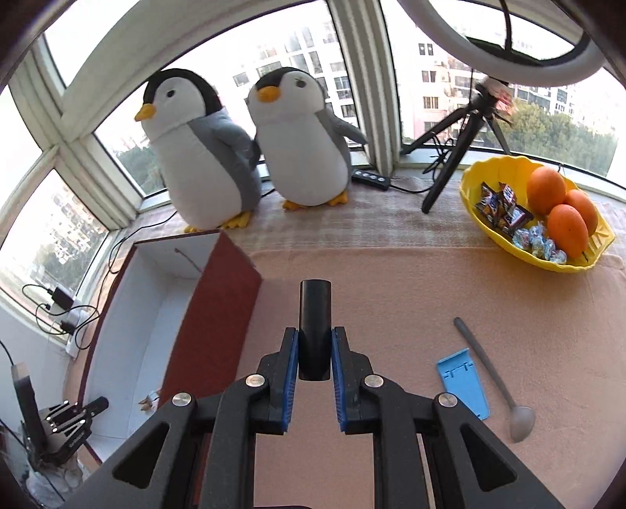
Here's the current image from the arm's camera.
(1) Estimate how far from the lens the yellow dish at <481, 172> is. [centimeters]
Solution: The depth is 26.9 centimeters.
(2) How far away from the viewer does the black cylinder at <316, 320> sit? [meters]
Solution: Looks like 0.116 meters.
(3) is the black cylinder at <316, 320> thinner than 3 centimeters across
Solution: Yes.
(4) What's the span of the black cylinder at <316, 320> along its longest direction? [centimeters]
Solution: It comes to about 5.1 centimeters.
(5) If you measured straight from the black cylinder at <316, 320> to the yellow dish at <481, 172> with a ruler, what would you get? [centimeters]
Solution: Looks like 33.4 centimeters.
